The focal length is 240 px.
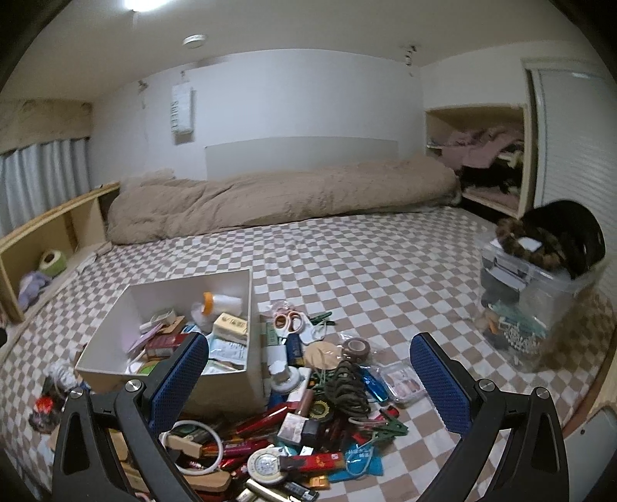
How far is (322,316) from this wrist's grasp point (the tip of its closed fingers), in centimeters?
35.7

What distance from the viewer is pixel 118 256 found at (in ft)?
2.65

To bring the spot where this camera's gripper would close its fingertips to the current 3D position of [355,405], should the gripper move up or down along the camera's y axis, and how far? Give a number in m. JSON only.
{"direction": "down", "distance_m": 0.152}

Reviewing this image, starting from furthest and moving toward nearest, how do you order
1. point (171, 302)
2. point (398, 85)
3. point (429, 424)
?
point (398, 85)
point (171, 302)
point (429, 424)

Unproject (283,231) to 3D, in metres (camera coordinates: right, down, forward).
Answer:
(-0.116, -0.146, 1.003)

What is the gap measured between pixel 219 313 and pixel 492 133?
4.655 feet

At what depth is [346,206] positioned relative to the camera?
1066 mm

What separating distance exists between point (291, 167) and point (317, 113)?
0.36m

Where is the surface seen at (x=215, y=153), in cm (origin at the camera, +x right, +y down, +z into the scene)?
(-54.1, -63.5, 116.1)

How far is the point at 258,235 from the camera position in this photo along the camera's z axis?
3.201 ft

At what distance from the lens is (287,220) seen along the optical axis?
3.508 ft

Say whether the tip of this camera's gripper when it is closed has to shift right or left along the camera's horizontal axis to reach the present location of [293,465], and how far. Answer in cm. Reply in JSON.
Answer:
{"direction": "left", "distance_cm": 2.1}

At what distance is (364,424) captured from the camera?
9.93 inches

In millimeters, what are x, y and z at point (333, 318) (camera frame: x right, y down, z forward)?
(49, 114, 502)

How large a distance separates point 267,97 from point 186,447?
1460 millimetres

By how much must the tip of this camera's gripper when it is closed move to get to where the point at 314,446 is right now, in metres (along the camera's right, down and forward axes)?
(0.004, 0.189, 0.104)

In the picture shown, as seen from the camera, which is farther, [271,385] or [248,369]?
[271,385]

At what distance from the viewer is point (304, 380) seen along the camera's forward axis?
13.31 inches

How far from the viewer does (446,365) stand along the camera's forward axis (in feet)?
0.25

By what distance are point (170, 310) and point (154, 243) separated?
26.11 inches

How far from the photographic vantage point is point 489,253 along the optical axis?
0.36 meters

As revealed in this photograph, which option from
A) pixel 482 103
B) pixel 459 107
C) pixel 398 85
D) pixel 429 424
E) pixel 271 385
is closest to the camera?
pixel 429 424

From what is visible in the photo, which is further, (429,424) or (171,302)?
(171,302)

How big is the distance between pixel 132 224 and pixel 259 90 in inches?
38.76

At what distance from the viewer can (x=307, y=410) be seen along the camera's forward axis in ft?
0.93

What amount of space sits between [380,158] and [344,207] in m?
0.57
